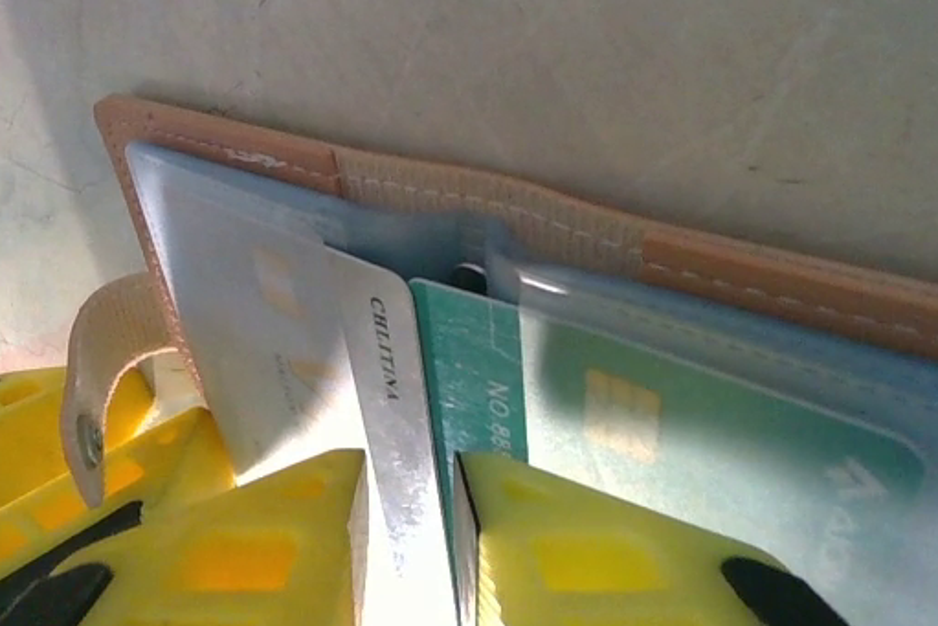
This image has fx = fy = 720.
Input: If a depth image from this camera shows near things brighter, would the thin grey-white card near [263, 324] appear darker than the teal card near [703, 443]?
Output: Yes
Input: Splitting the image with a vertical line between the teal card near [703, 443] and the thin grey-white card near [263, 324], is the teal card near [703, 443] in the right or left part?
Output: Right
Input: If the teal card near [703, 443] were knocked straight sideways toward the closer of the photo's left and right edges, which edge would it head for, left or right?
Output: Right
